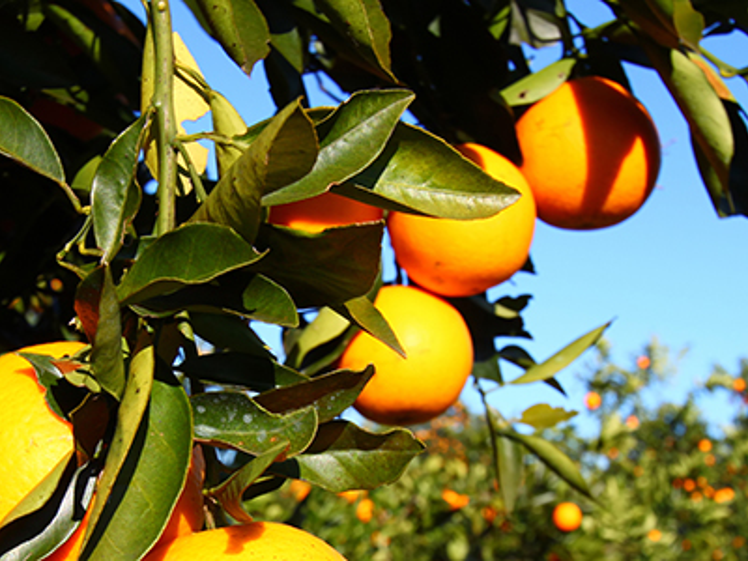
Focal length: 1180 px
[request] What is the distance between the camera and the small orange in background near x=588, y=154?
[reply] The small orange in background near x=588, y=154 sits about 54.8 cm away.
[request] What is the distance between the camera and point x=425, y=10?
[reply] Point x=425, y=10 sits about 55.9 cm away.
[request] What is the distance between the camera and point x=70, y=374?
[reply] Point x=70, y=374 sits about 32.2 cm away.
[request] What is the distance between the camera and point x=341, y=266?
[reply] Point x=341, y=266 sits about 31.1 cm away.
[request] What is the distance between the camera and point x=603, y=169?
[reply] Point x=603, y=169 sits about 55.1 cm away.
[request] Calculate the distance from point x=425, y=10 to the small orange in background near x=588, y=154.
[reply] Looks like 10.2 cm.
